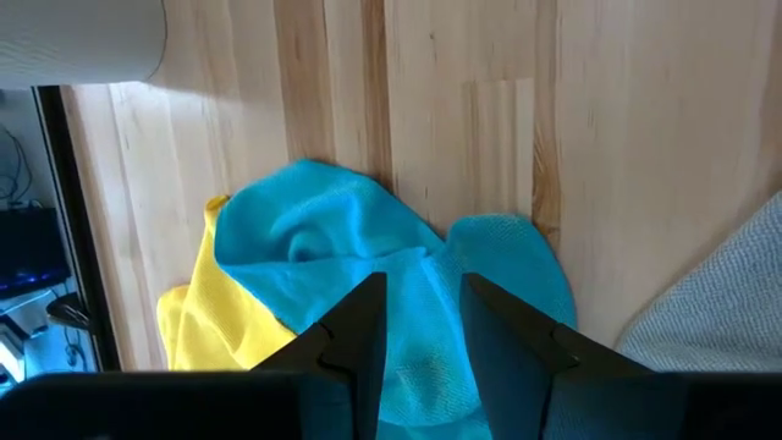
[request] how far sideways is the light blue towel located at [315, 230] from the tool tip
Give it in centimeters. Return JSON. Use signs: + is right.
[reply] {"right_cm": -6.8}
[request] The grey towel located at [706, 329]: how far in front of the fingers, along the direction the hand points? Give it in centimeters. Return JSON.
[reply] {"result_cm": 6.3}
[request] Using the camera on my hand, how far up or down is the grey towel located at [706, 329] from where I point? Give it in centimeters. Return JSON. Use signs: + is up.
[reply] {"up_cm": -5.7}
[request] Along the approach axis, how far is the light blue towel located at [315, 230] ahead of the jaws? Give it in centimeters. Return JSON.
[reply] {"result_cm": 17.6}
